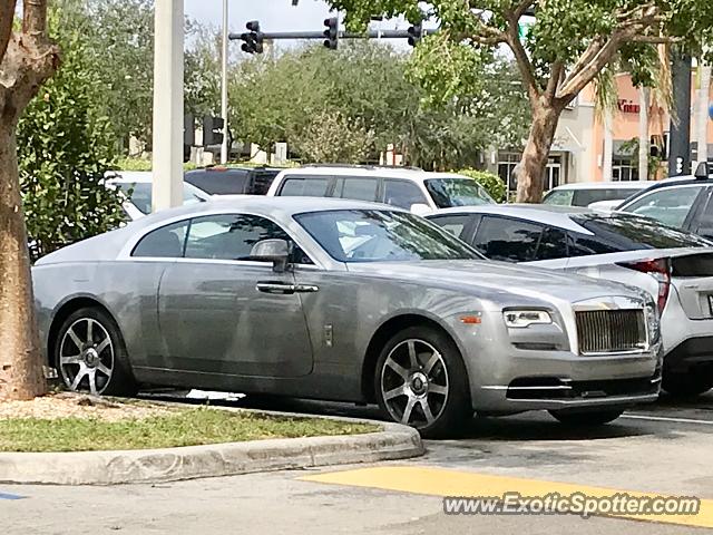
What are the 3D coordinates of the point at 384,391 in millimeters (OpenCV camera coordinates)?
(198, 864, 10711)

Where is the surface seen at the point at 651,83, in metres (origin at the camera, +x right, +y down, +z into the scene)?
(5.14, -3.22, 26.86)

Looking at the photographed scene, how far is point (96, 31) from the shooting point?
55875mm

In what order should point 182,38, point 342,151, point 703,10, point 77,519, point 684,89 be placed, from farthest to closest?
point 342,151, point 684,89, point 703,10, point 182,38, point 77,519

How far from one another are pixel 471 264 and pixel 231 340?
184 cm

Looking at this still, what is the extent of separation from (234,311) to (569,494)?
3683 mm

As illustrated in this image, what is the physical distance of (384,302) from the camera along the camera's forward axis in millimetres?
10641

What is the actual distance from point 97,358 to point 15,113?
2271 mm

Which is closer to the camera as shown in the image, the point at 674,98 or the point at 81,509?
the point at 81,509

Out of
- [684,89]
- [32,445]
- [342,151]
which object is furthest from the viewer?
[342,151]

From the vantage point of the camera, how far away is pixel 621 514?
25.3ft

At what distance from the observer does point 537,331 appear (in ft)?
33.7

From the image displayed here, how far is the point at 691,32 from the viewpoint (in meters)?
21.9

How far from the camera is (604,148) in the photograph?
71.2 m

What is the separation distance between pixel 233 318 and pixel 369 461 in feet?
7.12

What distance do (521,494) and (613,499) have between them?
0.50 meters

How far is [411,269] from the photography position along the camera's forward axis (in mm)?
10898

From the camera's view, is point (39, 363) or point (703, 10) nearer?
point (39, 363)

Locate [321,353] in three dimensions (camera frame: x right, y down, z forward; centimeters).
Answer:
(-25, 61, 1090)

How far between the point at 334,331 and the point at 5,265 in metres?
2.34

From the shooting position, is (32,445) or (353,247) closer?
(32,445)

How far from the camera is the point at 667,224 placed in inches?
607

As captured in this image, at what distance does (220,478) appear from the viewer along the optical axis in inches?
348
